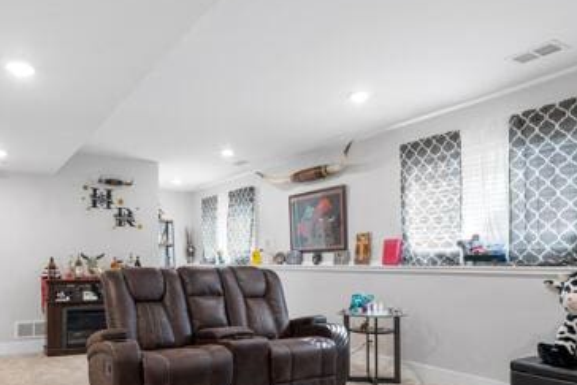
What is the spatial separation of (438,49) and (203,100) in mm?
1916

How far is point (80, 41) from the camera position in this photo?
8.25ft

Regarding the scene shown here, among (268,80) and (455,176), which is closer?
(268,80)

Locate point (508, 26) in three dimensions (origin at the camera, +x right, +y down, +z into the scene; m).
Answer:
(1.26, -0.96, 3.11)

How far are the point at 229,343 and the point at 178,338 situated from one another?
1.57 ft

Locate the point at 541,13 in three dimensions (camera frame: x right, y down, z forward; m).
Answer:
(1.38, -0.98, 2.98)

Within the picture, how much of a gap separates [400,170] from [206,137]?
2087mm

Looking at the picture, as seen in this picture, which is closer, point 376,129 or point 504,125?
point 504,125

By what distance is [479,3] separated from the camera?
111 inches

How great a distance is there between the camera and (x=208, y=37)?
308cm

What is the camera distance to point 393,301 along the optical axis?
4846 millimetres

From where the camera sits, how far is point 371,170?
5.43m

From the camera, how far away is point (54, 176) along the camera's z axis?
6.08 m

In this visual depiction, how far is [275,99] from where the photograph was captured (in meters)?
4.31

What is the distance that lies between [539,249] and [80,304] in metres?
4.68

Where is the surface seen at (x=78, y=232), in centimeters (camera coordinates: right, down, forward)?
(-272, 51, 614)

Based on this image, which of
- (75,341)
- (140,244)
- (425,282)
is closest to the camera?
(425,282)

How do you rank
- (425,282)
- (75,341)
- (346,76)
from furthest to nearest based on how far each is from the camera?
(75,341), (425,282), (346,76)

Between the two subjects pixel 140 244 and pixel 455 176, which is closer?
pixel 455 176

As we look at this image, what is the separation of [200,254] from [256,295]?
171 inches

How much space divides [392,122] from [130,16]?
3.31m

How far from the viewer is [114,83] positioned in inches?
123

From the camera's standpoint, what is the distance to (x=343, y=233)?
5.64m
